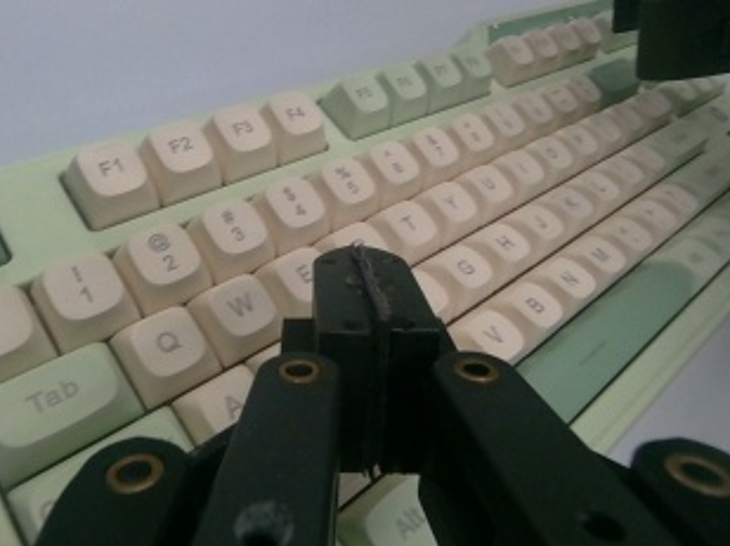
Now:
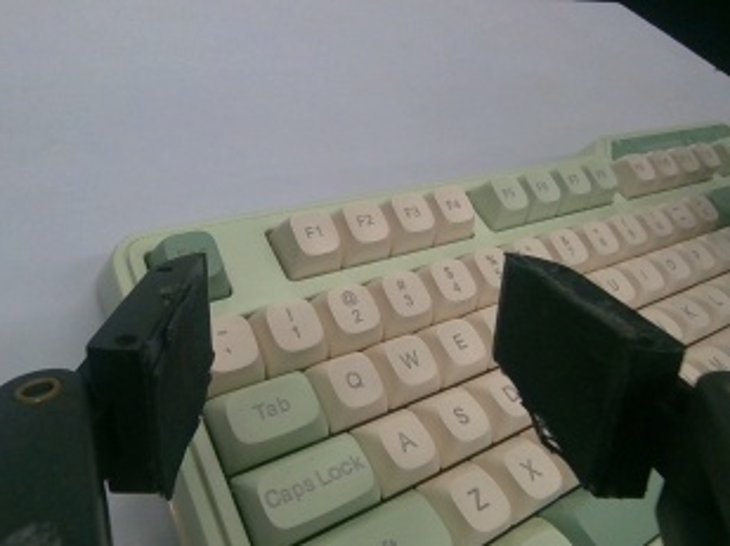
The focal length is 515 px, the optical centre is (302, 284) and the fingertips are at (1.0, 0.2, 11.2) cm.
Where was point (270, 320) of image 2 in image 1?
[49, 285]
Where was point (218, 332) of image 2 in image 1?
out of view
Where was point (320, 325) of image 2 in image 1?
[119, 281]
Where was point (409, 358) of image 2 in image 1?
[241, 303]
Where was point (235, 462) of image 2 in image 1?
[8, 470]
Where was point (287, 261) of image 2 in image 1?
[86, 207]
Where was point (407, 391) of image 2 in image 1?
[239, 343]
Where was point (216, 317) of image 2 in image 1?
out of view
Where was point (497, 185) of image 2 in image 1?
[349, 86]
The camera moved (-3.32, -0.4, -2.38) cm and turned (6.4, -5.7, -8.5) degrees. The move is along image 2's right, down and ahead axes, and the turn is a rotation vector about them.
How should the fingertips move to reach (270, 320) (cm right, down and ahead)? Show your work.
Same point in image 1: (49, 285)
Lens distortion: small
Without the rotation = (49, 285) rotated by (-6.4, 5.7, 8.5) degrees = (107, 309)
Disparity in x = 107 - 270 = -163 px
Pixels from centre = 107 - 302 = -195 px
Depth = (focal length * move right - pixels from centre * move ahead) / disparity = (515 * (-3.32) - (-195) * (-2.38)) / (-163) = (-1709.8 - 464.1) / (-163) = -2173.9 / (-163) = 13.3 cm
Right of the camera = (x - centre x) * depth / focal length = (270 - 302) * 13.3 / 515 = -0.8 cm
Down from the camera = (y - centre y) * depth / focal length = (320 - 284) * 13.3 / 515 = 0.9 cm
From the fingertips = (right, down, depth) - fingertips = (-0.8, 0.9, 13.3) - (1.0, 0.2, 11.2) = (-1.8, 0.7, 2.1) cm
Would closing now pinch that exact spot? no
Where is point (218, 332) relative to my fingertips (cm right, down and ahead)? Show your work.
Same point in image 1: out of view, so can't triangulate
Estimated depth ≈ 12.7 cm
Right of the camera = (x - centre x) * depth / focal length = (218 - 302) * 12.7 / 515 = -2.1 cm
Down from the camera = (y - centre y) * depth / focal length = (332 - 284) * 12.7 / 515 = 1.2 cm
From the fingertips = (right, down, depth) - fingertips = (-2.1, 1.2, 12.7) - (1.0, 0.2, 11.2) = (-3.1, 1.0, 1.5) cm
Would closing now pinch that exact spot? maybe
